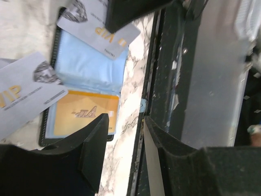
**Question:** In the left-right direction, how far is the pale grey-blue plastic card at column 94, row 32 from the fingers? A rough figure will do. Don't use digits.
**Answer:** Left by four centimetres

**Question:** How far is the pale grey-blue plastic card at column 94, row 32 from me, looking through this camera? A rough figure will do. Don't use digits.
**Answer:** Nineteen centimetres

